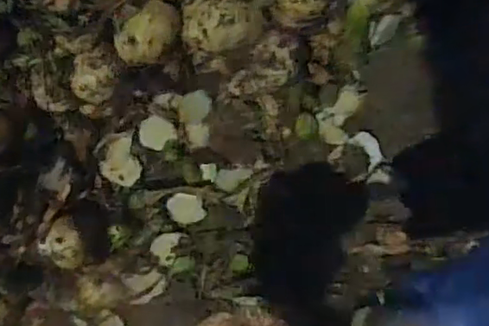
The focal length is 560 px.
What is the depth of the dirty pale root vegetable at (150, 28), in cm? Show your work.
Edge pixels: (114, 34), (177, 33)
True span ≈ 4.2 cm
Apparent span = √((177 - 114)² + (34 - 33)²) = 63 px
Distance = focal length × true span / apparent span = 560 × 4.2 / 63 = 37.3 cm
